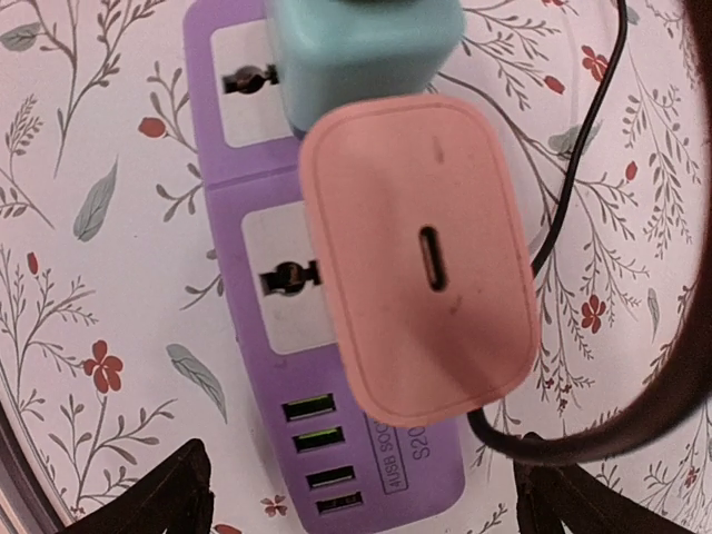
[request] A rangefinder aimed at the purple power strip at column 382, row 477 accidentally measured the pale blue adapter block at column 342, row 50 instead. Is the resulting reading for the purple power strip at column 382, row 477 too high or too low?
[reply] too low
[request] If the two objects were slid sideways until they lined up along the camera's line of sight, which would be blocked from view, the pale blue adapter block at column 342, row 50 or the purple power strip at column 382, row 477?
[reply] the purple power strip
